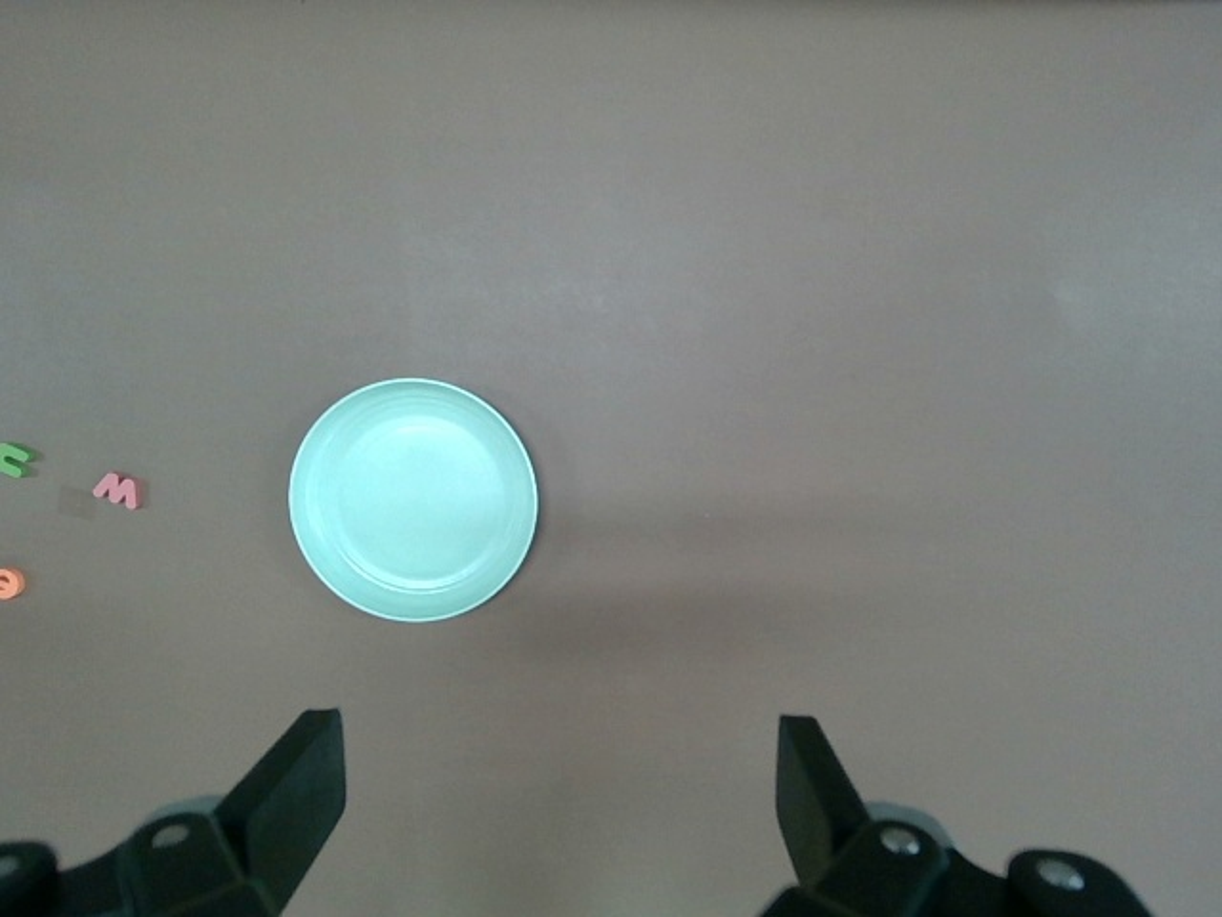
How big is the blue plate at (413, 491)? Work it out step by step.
Actual size ≈ 20.0 cm
Opposite edges: (289, 499), (537, 499)
Size in the image = 537 - 289 = 248 px
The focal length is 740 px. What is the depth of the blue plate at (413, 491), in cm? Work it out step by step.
Depth = focal length * actual size / size in the image = 740 * 20.0 / 248 = 59.7 cm
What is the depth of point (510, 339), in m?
0.610
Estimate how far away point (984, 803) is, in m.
0.662
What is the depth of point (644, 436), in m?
0.621
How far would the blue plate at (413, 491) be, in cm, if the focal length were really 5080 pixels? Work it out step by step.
Depth = focal length * actual size / size in the image = 5080 * 20.0 / 248 = 409.7 cm
